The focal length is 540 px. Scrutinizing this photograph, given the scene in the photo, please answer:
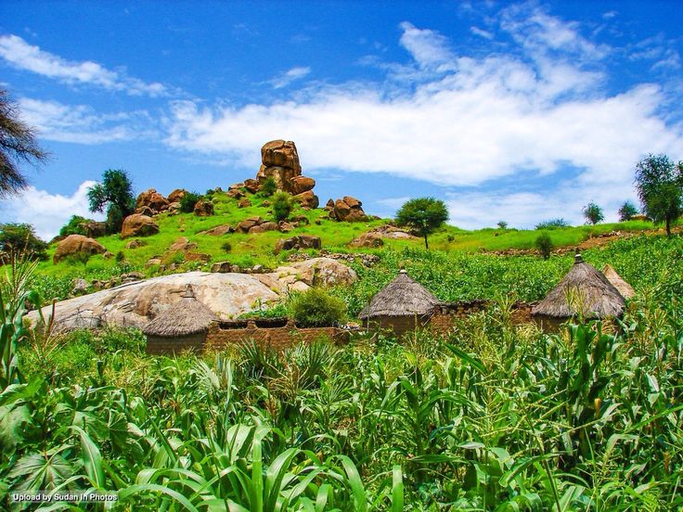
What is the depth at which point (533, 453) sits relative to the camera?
9.34 ft

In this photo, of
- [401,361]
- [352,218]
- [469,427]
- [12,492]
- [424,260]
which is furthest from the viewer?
[352,218]

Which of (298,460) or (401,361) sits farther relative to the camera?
(401,361)

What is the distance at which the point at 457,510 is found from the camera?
2137 mm

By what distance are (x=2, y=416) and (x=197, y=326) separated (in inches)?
454

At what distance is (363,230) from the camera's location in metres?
42.3

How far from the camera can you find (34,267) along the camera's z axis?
2785 millimetres

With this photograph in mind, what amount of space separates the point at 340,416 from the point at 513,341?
128 cm

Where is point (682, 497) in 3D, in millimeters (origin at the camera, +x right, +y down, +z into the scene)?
(1368, 970, 2176)

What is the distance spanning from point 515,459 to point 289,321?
34.6ft

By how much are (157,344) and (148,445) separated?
11.6m

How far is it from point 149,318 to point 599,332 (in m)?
16.0

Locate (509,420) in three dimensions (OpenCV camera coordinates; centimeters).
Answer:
(89, 87, 286)

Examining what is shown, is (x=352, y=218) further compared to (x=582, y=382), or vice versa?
(x=352, y=218)

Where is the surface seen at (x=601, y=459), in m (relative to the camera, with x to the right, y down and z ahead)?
(1.27, 1.00, 2.66)

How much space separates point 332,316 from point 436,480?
40.0ft

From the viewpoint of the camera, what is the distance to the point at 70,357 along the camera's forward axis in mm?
12047

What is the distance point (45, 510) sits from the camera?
2039 mm

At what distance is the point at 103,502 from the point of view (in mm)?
2139

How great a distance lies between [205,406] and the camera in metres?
3.95

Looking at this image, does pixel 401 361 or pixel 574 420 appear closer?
pixel 574 420

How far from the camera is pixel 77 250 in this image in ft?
106

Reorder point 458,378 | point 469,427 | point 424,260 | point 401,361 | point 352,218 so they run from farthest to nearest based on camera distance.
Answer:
point 352,218 → point 424,260 → point 401,361 → point 458,378 → point 469,427
